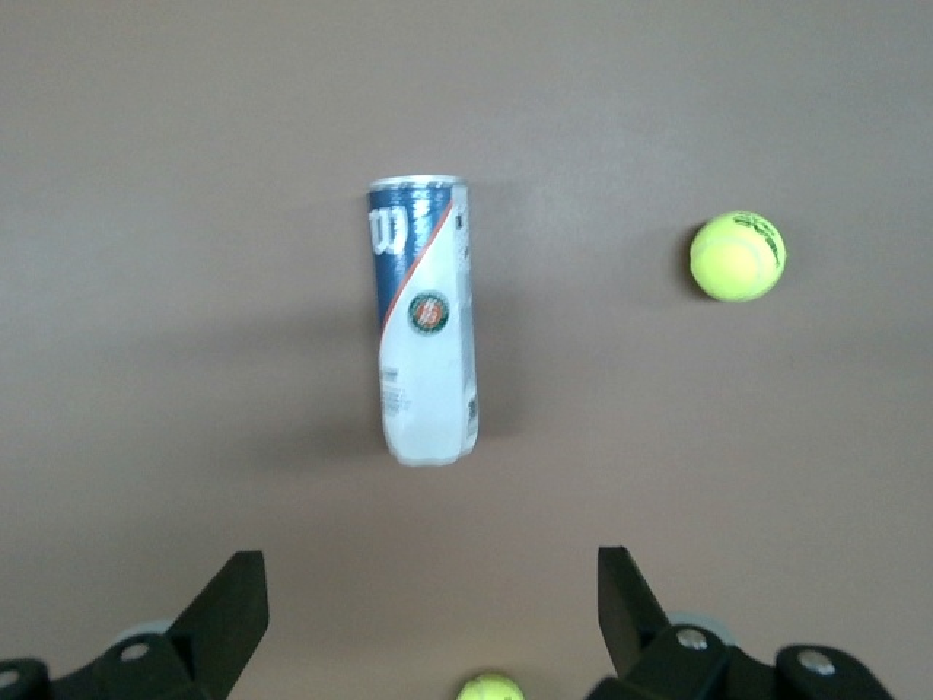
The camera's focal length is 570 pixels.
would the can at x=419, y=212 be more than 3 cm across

yep

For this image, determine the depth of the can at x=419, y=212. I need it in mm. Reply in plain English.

Seen from the camera, the can at x=419, y=212 lies at a depth of 391 mm.

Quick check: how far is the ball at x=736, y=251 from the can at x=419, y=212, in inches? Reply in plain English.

From the ball at x=736, y=251 to the can at x=419, y=212 it is 9.1 in.

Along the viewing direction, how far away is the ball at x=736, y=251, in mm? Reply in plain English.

The ball at x=736, y=251 sits 410 mm from the camera.

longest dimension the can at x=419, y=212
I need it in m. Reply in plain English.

In real life, the can at x=419, y=212 is about 0.210 m long.

